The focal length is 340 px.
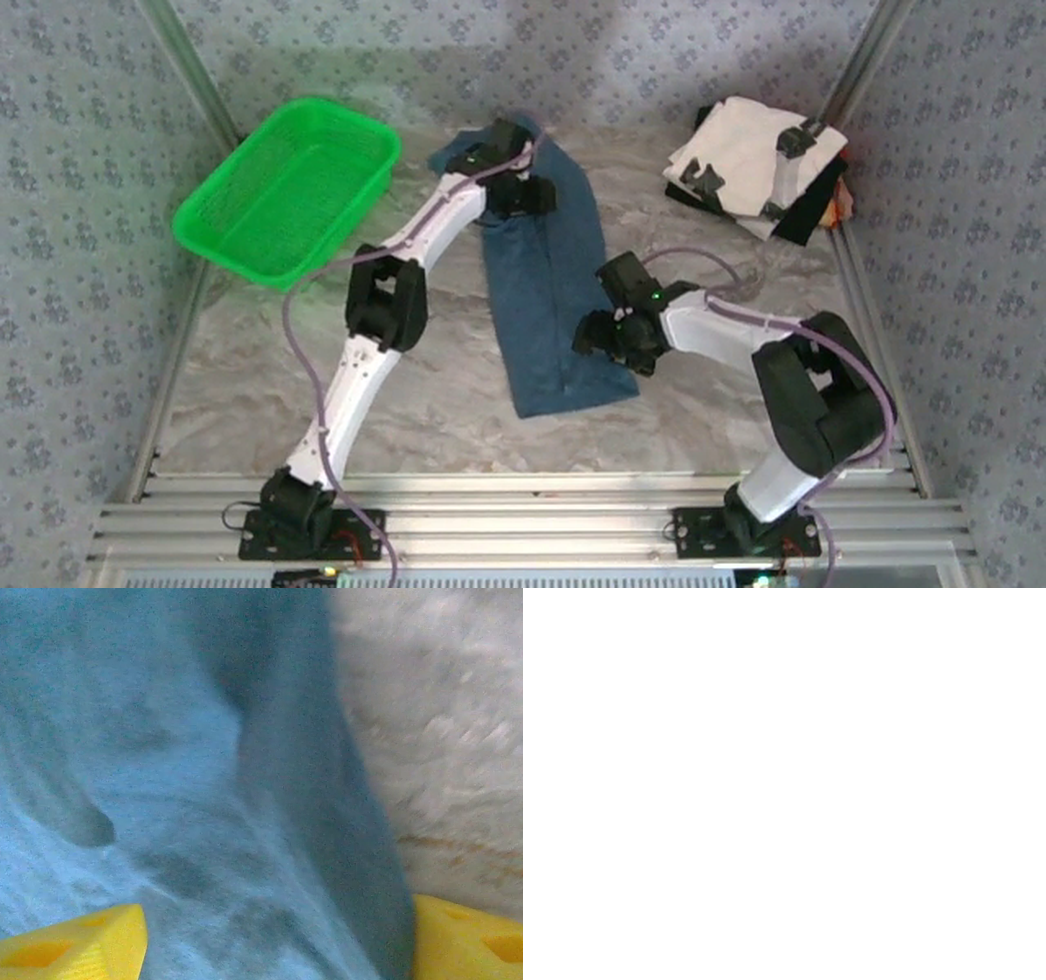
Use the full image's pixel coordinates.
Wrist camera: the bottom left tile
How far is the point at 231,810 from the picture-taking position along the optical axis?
0.096 m

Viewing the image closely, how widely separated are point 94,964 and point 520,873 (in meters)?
0.095

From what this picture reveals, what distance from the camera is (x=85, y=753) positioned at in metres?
0.108

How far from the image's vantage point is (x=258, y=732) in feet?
0.281

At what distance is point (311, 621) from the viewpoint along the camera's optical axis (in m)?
0.074

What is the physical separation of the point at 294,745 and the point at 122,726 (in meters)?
0.052

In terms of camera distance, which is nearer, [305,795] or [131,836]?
[305,795]

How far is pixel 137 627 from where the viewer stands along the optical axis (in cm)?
9.1

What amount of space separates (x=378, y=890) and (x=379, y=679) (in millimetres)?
51

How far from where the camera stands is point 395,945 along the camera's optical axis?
0.086 meters

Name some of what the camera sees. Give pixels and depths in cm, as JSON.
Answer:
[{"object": "pale marbled tabletop", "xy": [449, 737], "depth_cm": 7.2}]

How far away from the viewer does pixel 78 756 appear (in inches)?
4.30

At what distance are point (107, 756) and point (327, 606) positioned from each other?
0.075 meters

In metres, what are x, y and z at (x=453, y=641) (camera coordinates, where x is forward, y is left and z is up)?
(0.067, -0.038, 0.028)

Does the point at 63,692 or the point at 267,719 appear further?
the point at 63,692

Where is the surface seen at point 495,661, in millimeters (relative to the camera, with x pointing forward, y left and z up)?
(66, -46, 24)

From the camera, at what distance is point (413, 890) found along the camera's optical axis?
8.4cm

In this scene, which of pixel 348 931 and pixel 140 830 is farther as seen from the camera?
pixel 140 830
